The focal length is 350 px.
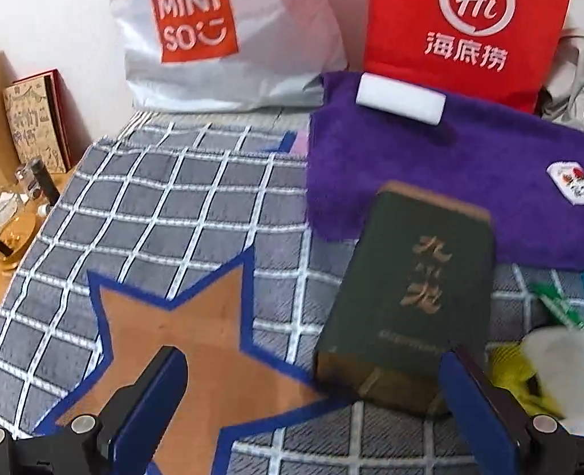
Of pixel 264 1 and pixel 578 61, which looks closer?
pixel 264 1

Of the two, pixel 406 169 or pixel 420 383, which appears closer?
pixel 420 383

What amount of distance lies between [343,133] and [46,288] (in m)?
0.272

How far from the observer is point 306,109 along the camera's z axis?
0.374 meters

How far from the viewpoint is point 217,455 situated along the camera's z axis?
161 mm

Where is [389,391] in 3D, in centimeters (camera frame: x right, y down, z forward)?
(4.7, 7.5, 15.6)

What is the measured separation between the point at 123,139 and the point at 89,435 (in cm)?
33.5

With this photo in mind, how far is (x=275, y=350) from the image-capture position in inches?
8.03

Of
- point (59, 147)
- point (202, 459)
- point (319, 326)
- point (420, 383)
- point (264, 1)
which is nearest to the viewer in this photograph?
point (420, 383)

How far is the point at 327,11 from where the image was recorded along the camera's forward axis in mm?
312

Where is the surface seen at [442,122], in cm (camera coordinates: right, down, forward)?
(16.4, -13.0, 34.9)

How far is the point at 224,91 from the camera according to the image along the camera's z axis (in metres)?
0.339

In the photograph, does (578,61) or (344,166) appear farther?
(578,61)

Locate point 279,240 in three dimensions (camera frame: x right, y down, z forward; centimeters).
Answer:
(-0.9, 0.2, 25.7)

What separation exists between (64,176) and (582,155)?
34.12 inches

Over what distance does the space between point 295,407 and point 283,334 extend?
1.86 inches

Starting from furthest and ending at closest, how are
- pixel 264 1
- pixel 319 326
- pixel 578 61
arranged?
pixel 578 61
pixel 264 1
pixel 319 326

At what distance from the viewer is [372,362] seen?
0.451 feet

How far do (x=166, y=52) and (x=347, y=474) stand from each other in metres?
0.377

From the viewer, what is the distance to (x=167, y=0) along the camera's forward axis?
255 mm

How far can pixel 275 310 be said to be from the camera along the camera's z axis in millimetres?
221

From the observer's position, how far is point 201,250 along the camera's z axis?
25.2 centimetres

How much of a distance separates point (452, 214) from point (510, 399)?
13.8 centimetres
